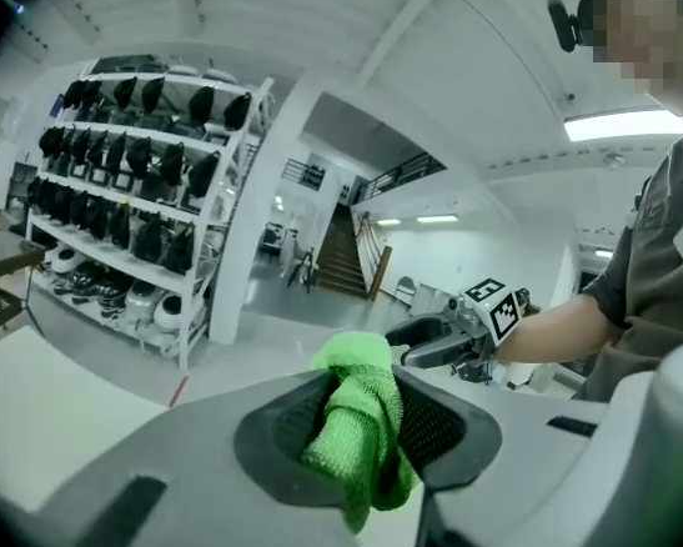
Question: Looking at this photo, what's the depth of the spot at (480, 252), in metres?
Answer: Its depth is about 3.073 metres.

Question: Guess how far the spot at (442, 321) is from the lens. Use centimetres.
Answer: Maybe 26.1 centimetres.

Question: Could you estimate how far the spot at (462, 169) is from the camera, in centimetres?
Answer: Roughly 198.8 centimetres.

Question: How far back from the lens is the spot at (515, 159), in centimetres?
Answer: It's about 154.0 centimetres away.

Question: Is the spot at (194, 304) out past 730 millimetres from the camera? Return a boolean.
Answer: true

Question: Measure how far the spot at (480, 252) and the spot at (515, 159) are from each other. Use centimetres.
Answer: ~192.7 centimetres

